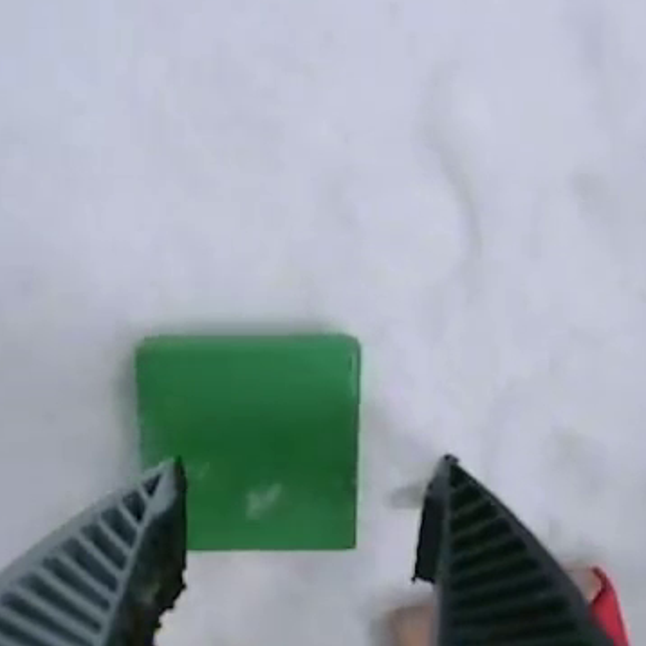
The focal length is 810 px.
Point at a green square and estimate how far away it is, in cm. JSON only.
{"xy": [249, 439], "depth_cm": 13.5}
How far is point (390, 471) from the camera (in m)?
0.143
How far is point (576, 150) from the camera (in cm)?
13.1
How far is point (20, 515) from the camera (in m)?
0.147
